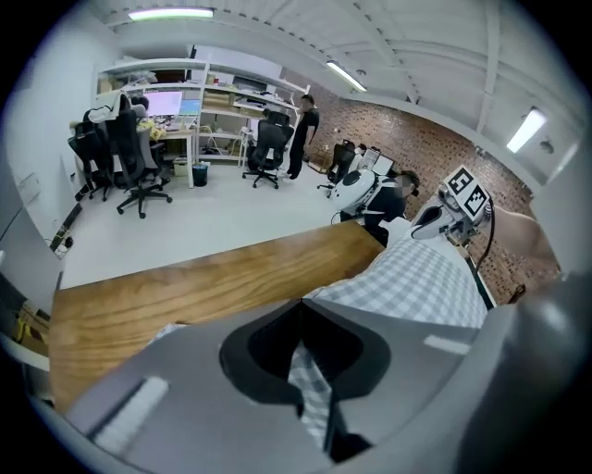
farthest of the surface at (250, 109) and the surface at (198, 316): surface at (250, 109)
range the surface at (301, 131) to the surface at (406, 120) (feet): 9.3
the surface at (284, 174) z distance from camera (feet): 9.9
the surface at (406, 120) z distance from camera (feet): 7.9
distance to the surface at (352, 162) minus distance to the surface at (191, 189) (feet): 2.9
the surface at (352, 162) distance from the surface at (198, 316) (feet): 10.0
